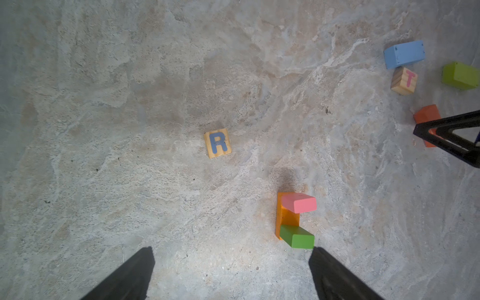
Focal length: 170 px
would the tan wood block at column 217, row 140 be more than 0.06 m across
no
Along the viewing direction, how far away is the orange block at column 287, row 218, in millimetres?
The depth is 228 mm.
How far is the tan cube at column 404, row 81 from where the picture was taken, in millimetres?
I'd estimate 267 mm.
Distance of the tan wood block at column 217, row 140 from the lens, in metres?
0.209 m from the camera.
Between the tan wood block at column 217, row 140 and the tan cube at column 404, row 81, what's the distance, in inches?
12.3 in or so.
